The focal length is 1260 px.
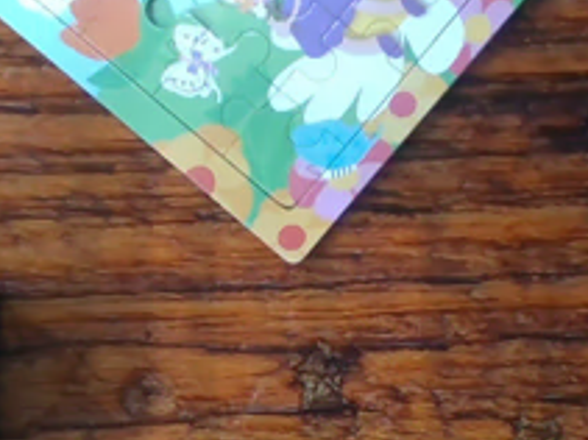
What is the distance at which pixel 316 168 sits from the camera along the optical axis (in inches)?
16.75

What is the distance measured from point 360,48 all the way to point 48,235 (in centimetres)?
12.2

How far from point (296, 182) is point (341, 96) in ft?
0.107

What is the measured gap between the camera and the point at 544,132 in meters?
0.429

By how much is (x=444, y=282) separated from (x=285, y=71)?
0.089 metres

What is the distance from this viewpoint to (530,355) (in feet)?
1.386

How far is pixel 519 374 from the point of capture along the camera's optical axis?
422 millimetres

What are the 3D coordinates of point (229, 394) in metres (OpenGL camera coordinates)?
(-0.022, -0.059, -0.422)

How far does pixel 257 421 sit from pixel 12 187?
0.374 ft

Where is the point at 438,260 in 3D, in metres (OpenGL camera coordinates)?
(0.049, -0.014, -0.425)

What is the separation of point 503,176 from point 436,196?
24 millimetres

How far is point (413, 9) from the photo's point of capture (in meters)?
0.428

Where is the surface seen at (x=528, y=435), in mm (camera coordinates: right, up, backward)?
(79, -73, -420)

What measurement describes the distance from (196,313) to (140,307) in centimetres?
1.9

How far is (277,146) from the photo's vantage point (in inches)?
16.76

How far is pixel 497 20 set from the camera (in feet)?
1.408

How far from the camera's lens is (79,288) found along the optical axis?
1.396 feet

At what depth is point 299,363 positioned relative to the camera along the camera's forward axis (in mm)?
423
